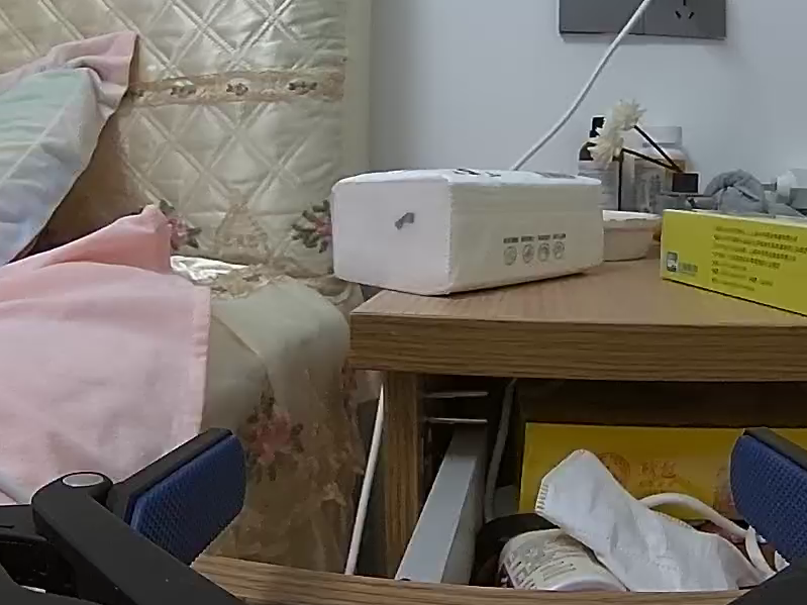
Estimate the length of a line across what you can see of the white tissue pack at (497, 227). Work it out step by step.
True span ≈ 15.8 cm
Opposite edges: (331, 238), (607, 220)
Apparent span = √((607 − 331)² + (238 − 220)²) = 277 px
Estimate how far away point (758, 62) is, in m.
0.711
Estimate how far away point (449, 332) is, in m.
0.305
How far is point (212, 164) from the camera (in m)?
0.621
